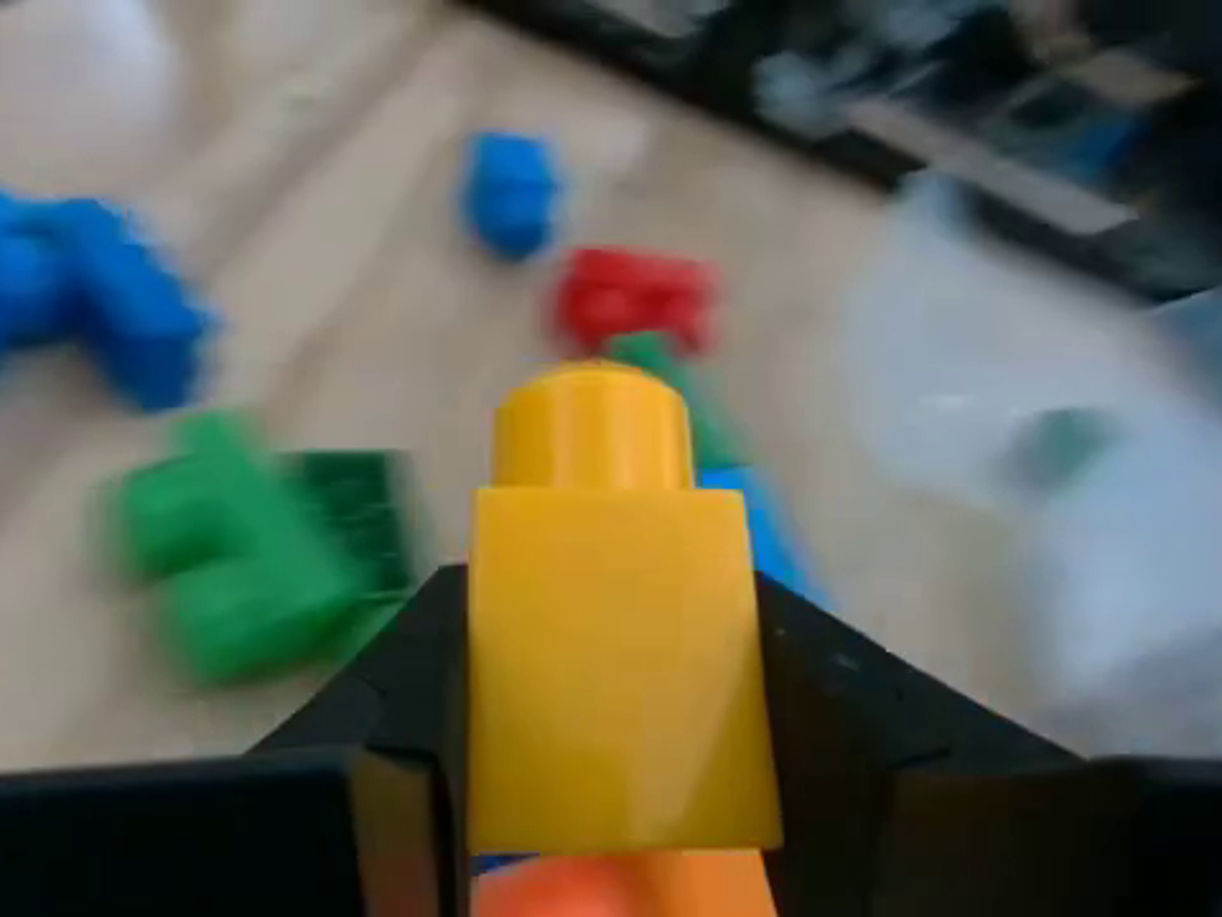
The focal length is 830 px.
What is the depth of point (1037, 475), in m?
0.391
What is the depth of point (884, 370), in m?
0.412
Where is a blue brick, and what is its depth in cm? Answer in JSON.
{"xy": [510, 182], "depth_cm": 34.8}
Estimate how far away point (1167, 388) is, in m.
0.513
